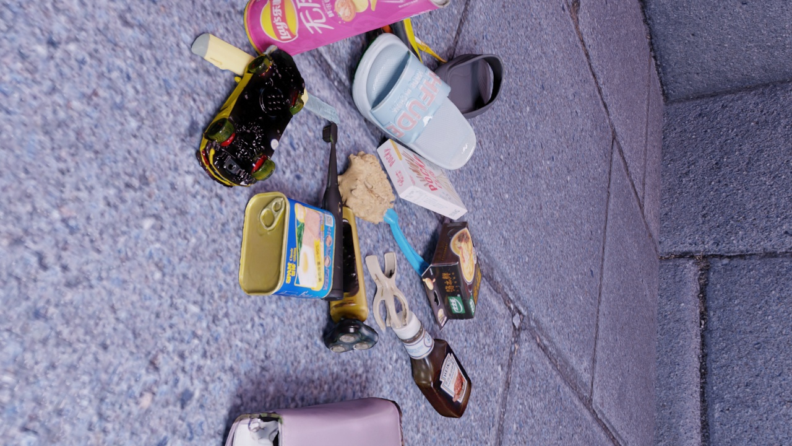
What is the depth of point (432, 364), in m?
0.789
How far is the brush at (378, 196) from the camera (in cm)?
76.5
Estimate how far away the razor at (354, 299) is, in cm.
65.8
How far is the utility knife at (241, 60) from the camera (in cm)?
61.1
